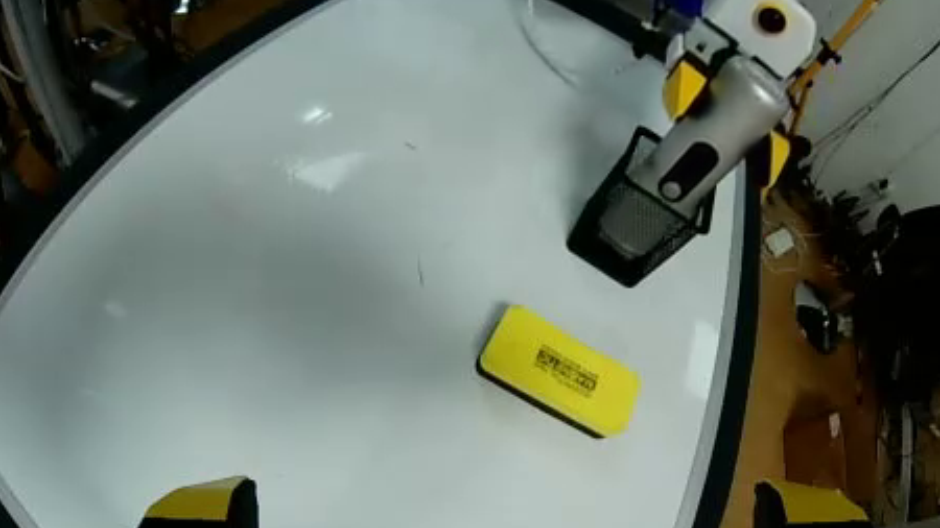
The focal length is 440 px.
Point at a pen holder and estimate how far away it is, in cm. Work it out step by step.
Pixel: (627, 230)
Endpoints: (601, 185), (687, 242)
Size in pixels = √((687 − 601)² + (242 − 185)²) = 103 px
True size ≈ 7.7 cm
Distance from the camera = focal length × true size / size in pixels = 440 × 7.7 / 103 = 32.9 cm
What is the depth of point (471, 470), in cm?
26.6
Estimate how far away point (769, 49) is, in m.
0.25
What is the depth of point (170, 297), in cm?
24.6
